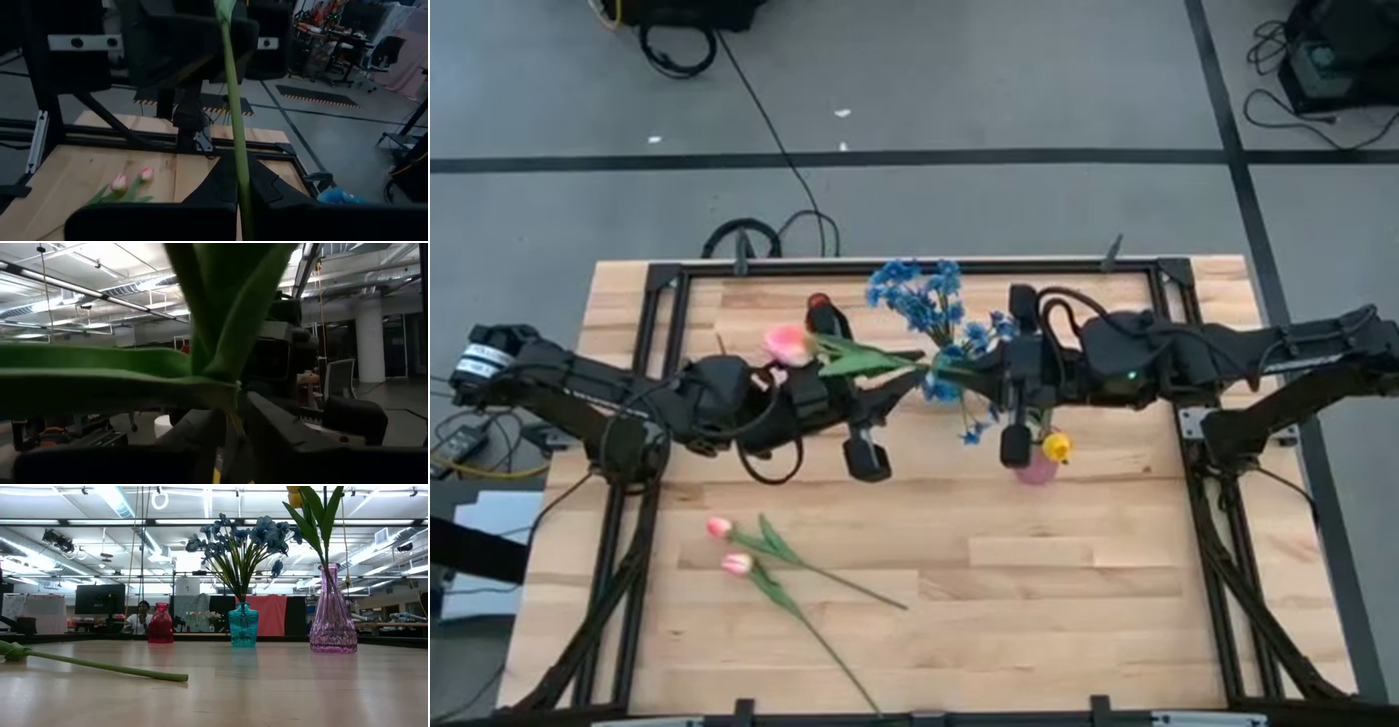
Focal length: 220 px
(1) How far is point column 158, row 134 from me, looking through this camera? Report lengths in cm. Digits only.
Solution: 69
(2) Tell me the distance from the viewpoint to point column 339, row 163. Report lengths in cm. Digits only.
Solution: 212
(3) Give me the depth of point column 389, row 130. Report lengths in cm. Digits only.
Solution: 292
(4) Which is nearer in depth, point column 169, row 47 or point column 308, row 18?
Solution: point column 169, row 47
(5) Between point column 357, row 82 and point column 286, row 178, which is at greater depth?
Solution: point column 357, row 82
